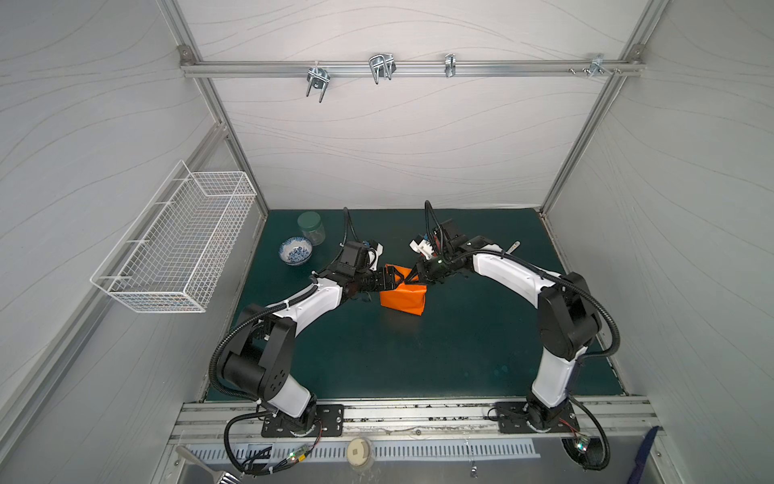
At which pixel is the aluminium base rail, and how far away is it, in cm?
(192, 420), 76.4 cm
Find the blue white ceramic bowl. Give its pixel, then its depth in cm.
(295, 251), 109.4 cm
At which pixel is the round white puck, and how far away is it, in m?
(358, 449), 0.620 m
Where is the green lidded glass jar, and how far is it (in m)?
(310, 223), 1.056 m
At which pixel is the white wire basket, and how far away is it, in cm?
(164, 260), 68.2 cm
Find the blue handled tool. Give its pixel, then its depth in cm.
(640, 460), 70.3 cm
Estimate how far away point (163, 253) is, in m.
0.681
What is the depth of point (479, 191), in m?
1.221
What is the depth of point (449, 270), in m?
0.770
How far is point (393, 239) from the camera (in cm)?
85.6
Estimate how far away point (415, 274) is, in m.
0.837
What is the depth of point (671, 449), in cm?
72.3
